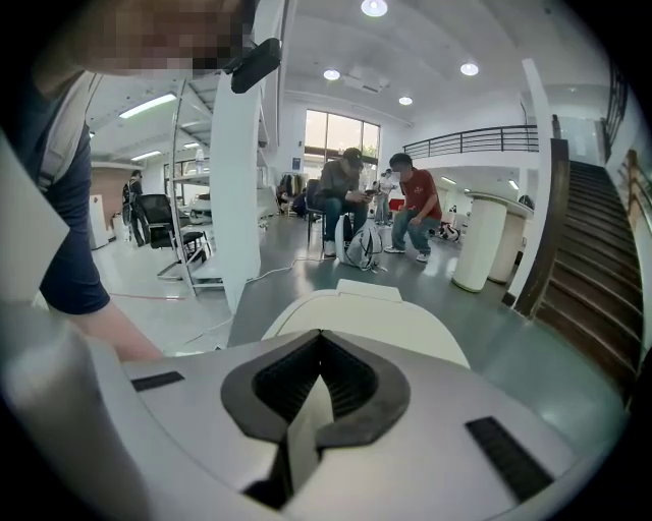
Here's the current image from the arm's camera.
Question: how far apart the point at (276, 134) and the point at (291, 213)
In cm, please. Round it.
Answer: approx 309 cm

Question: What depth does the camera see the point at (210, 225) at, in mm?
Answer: The point at (210, 225) sits about 1129 mm away.

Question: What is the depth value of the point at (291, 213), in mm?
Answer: It's about 5095 mm away.

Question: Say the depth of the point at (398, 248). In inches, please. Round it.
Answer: 72 in or so.

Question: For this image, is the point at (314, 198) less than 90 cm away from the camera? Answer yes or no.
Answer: No.

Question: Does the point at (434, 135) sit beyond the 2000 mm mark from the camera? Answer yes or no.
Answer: Yes.

